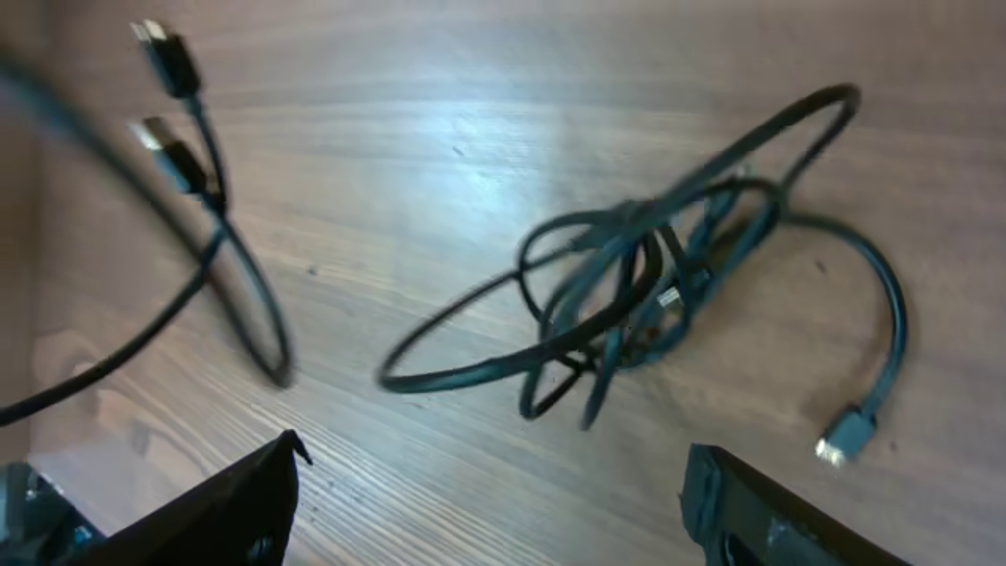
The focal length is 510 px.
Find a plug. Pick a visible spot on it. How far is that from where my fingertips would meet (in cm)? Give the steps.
Where the fingertips would meet: pixel (496, 469), depth ≈ 9.5 cm
Plug: pixel (851, 431), depth ≈ 23.9 cm
Forward = object depth - fingertip depth = 23.9 - 9.5 = 14.4 cm
Right of the fingertips ≈ 16.7 cm
Down from the fingertips ≈ 3.6 cm
Distance = √(forward² + right² + down²) = √(14.4² + 16.7² + 3.6²) = 22.3 cm
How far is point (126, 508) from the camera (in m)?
0.61
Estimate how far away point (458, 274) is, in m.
0.35
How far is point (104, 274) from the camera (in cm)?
61.2
